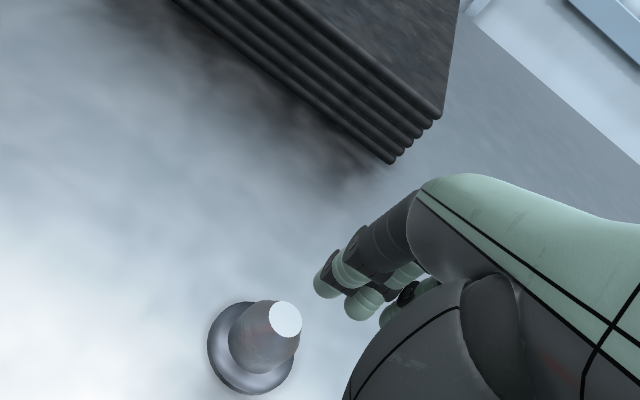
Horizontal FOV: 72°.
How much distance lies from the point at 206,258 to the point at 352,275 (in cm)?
19.1

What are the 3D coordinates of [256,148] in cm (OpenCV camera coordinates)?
(-6.8, -5.6, 47.3)

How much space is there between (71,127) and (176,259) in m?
0.142

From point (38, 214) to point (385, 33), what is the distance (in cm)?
45.7

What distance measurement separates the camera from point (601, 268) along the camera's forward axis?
72 millimetres

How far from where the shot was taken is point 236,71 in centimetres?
53.5

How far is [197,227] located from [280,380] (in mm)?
142

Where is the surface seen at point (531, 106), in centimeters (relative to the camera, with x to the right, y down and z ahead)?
(56.5, -25.0, 117.2)

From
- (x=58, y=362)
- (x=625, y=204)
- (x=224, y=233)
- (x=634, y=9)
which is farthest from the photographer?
(x=634, y=9)

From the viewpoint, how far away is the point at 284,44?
535 mm

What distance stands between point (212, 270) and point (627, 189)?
1275 mm

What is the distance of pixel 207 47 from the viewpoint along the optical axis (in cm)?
53.1

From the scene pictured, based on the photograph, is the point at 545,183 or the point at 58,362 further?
the point at 545,183

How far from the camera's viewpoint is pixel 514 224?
96 mm

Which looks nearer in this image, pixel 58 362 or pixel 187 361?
pixel 58 362

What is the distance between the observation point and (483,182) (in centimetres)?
12.7

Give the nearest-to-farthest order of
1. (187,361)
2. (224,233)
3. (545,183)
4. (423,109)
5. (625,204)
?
(187,361), (224,233), (423,109), (545,183), (625,204)

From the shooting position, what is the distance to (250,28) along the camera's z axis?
537 millimetres

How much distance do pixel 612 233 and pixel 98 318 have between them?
30.0 cm

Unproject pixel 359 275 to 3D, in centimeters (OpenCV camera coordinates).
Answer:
(1.8, 3.5, 20.2)

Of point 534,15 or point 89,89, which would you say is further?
point 534,15

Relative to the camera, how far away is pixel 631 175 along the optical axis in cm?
133.6

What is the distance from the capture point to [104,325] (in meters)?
0.289
